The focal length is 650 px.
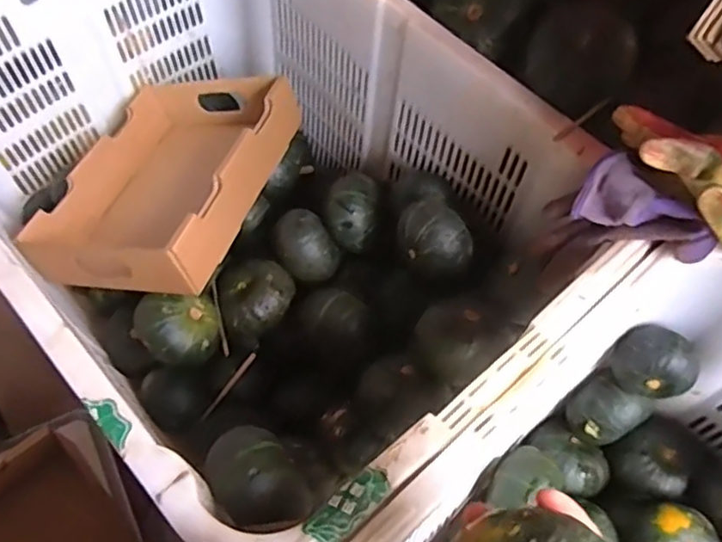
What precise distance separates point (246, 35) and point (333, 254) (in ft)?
1.262

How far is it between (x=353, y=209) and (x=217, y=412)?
0.866ft

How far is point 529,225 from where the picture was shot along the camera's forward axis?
680 millimetres

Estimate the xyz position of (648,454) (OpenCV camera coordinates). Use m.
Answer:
(0.294, 0.189, 0.665)

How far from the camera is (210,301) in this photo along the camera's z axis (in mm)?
711

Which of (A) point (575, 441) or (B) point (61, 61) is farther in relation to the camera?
(B) point (61, 61)

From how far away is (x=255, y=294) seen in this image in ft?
2.348

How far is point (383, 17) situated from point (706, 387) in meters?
0.487

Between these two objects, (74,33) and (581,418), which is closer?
(581,418)

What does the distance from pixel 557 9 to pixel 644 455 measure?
1.450ft

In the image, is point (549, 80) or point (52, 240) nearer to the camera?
point (549, 80)

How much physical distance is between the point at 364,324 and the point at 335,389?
73 mm

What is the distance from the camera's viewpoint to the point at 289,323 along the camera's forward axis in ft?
2.329

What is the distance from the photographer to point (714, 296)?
573mm

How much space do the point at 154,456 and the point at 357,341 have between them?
275 mm

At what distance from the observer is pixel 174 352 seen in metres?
0.670

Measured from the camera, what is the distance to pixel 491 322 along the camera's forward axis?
0.583m

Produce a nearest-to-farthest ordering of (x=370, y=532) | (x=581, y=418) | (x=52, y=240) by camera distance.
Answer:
(x=370, y=532)
(x=581, y=418)
(x=52, y=240)

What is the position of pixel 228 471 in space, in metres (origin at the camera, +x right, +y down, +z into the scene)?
(-0.098, 0.148, 0.471)

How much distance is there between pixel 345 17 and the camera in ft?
2.394

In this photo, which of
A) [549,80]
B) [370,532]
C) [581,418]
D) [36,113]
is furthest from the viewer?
[36,113]

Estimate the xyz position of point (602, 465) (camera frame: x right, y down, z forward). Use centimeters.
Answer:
(25.3, 20.5, 68.1)

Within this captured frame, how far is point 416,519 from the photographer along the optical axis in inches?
16.76
